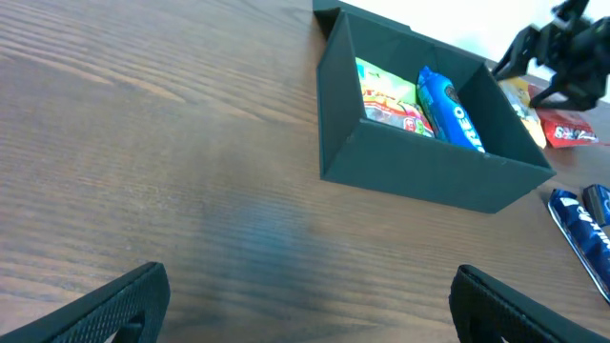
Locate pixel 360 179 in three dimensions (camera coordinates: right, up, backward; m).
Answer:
(0.049, -0.007, -0.286)

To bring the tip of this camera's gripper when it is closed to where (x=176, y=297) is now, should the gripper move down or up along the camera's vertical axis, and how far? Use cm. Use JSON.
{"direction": "down", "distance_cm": 4.4}

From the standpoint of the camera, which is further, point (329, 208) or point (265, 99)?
point (265, 99)

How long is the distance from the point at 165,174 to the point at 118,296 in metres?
0.179

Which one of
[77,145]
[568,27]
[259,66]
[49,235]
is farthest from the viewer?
[568,27]

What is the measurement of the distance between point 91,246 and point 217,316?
0.297 ft

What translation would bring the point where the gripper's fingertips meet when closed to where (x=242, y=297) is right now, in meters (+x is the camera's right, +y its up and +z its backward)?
(-0.042, -0.049, -0.107)

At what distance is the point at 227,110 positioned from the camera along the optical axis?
30.1 centimetres

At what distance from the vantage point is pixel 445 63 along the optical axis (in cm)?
38.8

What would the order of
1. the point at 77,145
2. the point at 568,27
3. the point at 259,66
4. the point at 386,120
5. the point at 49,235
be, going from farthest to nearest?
the point at 568,27 → the point at 259,66 → the point at 386,120 → the point at 77,145 → the point at 49,235

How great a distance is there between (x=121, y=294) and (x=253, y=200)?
0.176 meters

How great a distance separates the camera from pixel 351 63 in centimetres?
28.0

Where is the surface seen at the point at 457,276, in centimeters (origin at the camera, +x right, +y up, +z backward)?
(4.5, -3.2, -9.3)

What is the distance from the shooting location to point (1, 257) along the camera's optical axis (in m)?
0.173

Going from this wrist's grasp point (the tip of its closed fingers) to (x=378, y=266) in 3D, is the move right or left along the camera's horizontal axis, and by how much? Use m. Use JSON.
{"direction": "right", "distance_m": 0.059}

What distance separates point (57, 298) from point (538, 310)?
220 millimetres

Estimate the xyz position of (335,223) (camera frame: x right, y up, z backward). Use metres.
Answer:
(0.023, -0.043, -0.262)

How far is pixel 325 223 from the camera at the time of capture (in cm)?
25.9

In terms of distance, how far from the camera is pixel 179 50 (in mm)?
331

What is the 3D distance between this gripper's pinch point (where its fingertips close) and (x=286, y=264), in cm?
13.6

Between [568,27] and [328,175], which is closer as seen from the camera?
[328,175]

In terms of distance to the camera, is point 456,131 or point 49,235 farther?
point 456,131

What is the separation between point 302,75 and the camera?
37.9 cm

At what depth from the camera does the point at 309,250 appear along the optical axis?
240mm

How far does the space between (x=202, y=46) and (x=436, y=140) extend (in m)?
0.271

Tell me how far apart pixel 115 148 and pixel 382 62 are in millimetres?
310

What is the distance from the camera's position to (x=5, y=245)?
177 millimetres
